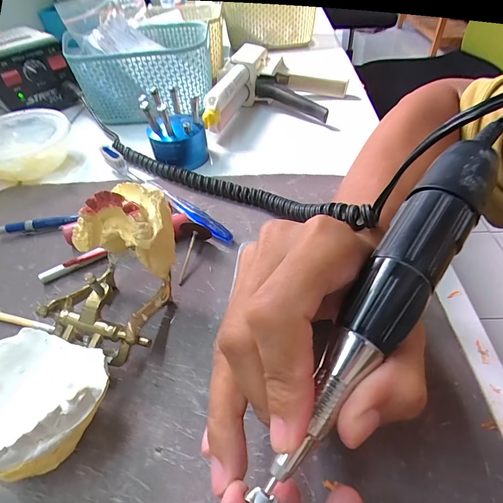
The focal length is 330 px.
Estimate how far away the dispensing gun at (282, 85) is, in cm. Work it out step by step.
Edge pixels: (206, 94), (345, 94)
True size across the view ≈ 17.2 cm
Size in pixels = 345 − 206 = 139 px
Depth = focal length × true size / size in pixels = 330 × 17.2 / 139 = 40.8 cm
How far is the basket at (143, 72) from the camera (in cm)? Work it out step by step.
Edge pixels: (63, 54), (209, 41)
True size across the view ≈ 19.4 cm
Size in pixels = √((209 − 63)² + (54 − 41)²) = 147 px
Depth = focal length × true size / size in pixels = 330 × 19.4 / 147 = 43.6 cm
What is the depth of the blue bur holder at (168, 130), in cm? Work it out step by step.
Edge pixels: (173, 86), (189, 169)
True size across the view ≈ 8.8 cm
Size in pixels = √((189 − 173)² + (169 − 86)²) = 85 px
Depth = focal length × true size / size in pixels = 330 × 8.8 / 85 = 34.2 cm
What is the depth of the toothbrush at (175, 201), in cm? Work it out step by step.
Edge pixels: (99, 149), (232, 242)
True size across the view ≈ 14.8 cm
Size in pixels = √((232 − 99)² + (242 − 149)²) = 162 px
Depth = focal length × true size / size in pixels = 330 × 14.8 / 162 = 30.1 cm
